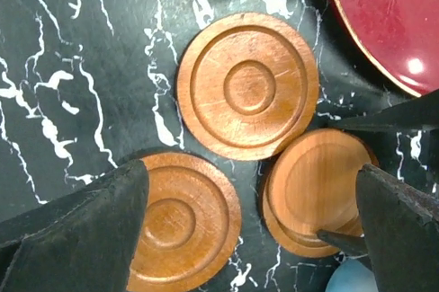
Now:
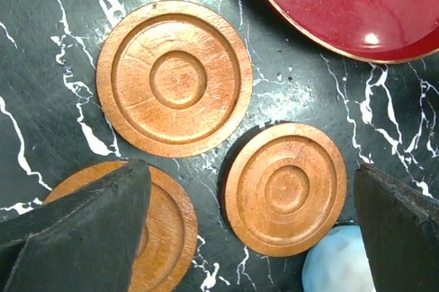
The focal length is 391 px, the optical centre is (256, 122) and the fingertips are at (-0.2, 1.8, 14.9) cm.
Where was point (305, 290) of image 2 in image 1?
out of view
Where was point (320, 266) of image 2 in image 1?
[345, 287]
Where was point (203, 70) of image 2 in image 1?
[274, 82]
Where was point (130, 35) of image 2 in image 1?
[216, 39]
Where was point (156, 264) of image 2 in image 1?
[197, 255]
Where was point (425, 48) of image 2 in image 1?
out of view
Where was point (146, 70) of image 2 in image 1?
[223, 74]
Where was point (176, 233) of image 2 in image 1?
[221, 229]
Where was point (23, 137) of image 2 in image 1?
[103, 116]
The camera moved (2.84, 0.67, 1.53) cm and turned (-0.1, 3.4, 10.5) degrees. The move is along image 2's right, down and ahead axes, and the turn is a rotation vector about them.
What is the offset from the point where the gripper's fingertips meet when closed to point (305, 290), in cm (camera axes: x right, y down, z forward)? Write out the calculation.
Same point in image 1: out of view, so can't triangulate
Estimated depth ~ 33.0 cm
Right of the camera = (x - centre x) * depth / focal length = (305 - 256) * 33.0 / 391 = 4.1 cm
Down from the camera = (y - centre y) * depth / focal length = (290 - 122) * 33.0 / 391 = 14.2 cm
From the fingertips = (right, down, depth) - fingertips = (4.1, 14.2, 33.0) - (-0.2, 1.8, 14.9) = (4.3, 12.4, 18.1) cm
Between the fingers? no
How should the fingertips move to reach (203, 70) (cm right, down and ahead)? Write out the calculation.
Same point in image 1: (274, 82)
Lens distortion: small
Without the rotation = (274, 82) rotated by (0.1, -3.4, -10.5) degrees = (243, 81)
Parallax in x = 243 - 203 = 40 px
Pixels from centre = 243 - 256 = -13 px
Depth = (focal length * move right - pixels from centre * move ahead) / parallax = (391 * 2.84 - (-13) * 1.53) / 40 = (1110.44 - (-19.89)) / 40 = 1130.33 / 40 = 28.3 cm
Right of the camera = (x - centre x) * depth / focal length = (203 - 256) * 28.3 / 391 = -3.8 cm
Down from the camera = (y - centre y) * depth / focal length = (70 - 122) * 28.3 / 391 = -3.8 cm
From the fingertips = (right, down, depth) - fingertips = (-3.8, -3.8, 28.3) - (-0.2, 1.8, 14.9) = (-3.6, -5.6, 13.4) cm
Between the fingers? no
